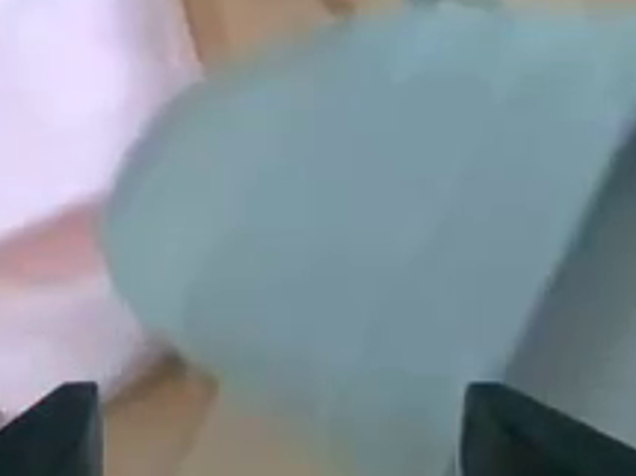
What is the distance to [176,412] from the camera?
302 mm

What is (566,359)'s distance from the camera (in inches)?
8.83

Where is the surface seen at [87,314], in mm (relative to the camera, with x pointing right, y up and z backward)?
(-74, -25, -302)

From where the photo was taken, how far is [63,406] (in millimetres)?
94

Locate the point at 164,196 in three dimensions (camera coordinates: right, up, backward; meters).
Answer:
(-0.037, 0.010, -0.226)

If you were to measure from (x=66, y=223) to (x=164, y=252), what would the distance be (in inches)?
3.48

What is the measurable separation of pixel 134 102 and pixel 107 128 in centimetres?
1.2

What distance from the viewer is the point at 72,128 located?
0.964 feet

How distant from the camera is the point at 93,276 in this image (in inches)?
12.16

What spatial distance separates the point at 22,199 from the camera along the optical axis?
0.966 feet

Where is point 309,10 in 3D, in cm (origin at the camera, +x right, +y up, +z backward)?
(-0.4, 7.7, -33.1)

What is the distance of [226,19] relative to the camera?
1.141 ft

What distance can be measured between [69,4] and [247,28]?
66 mm

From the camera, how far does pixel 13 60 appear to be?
0.304m

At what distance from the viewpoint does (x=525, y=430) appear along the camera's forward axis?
0.096 m
